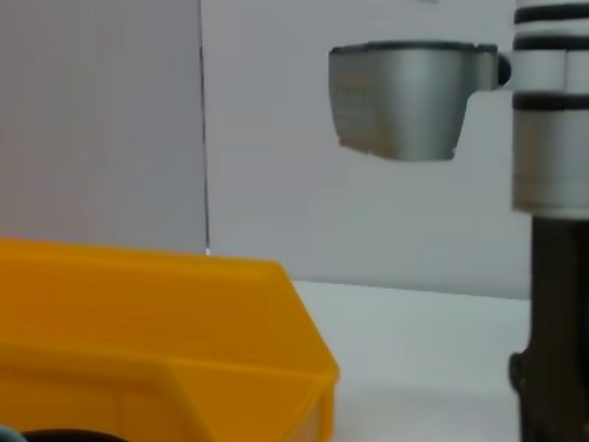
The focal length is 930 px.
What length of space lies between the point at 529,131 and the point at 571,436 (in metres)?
0.117

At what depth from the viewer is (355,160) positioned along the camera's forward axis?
825 millimetres

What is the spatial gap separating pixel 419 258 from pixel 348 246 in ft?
0.214

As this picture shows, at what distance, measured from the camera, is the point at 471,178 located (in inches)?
31.69

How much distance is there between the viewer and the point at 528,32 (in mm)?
329

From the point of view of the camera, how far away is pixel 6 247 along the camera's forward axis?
0.553 m

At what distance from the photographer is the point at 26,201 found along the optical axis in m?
0.605

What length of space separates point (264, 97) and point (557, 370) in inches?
20.58

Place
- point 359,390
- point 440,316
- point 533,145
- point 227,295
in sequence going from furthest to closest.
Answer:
point 440,316
point 359,390
point 227,295
point 533,145

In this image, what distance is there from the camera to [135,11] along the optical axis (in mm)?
723

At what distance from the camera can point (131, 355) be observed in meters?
0.390

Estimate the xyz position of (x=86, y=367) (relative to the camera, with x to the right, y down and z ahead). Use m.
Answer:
(-0.086, 0.061, 0.398)

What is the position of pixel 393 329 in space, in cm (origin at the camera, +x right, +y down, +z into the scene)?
(7.9, 8.7, 74.6)

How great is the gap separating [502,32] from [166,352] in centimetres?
40.9

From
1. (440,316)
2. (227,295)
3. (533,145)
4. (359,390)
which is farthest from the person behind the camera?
(440,316)

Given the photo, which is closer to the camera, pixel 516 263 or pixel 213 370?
pixel 213 370

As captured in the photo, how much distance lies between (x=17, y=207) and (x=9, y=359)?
0.671ft

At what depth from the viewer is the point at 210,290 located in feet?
1.697

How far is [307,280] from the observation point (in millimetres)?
868

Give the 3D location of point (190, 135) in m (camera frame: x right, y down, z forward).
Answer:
(-0.091, -0.075, 0.833)

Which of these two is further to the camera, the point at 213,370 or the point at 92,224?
the point at 92,224

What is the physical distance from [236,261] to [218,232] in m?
0.362

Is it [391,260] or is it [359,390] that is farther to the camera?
[391,260]
